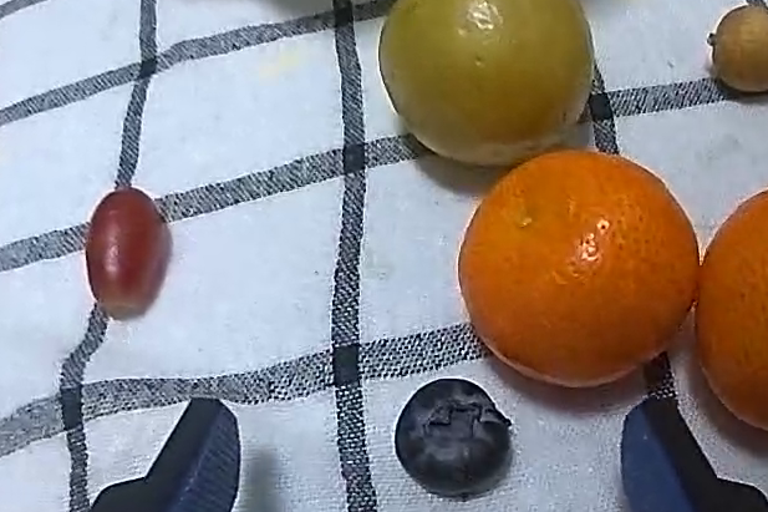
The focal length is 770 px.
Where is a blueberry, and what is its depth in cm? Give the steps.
Pixel: (454, 436)
Opposite edges: (415, 480), (493, 402)
Apparent span = √((493 − 415)² + (480 − 402)²) = 110 px
Actual span ≈ 2.1 cm
Distance from the camera = focal length × actual span / apparent span = 770 × 2.1 / 110 = 14.7 cm
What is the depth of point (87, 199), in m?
0.186
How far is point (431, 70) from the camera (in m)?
0.155
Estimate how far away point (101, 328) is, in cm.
16.4
